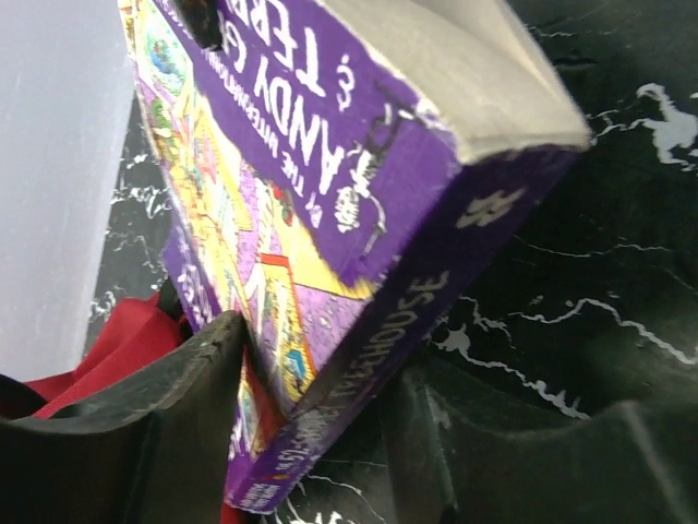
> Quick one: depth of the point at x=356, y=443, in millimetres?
182 millimeters
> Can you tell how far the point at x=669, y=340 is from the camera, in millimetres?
115 millimeters
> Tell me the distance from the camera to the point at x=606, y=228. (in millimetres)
128 millimeters
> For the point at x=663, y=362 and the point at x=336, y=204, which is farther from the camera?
the point at x=663, y=362
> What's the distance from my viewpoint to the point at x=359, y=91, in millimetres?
64 millimeters
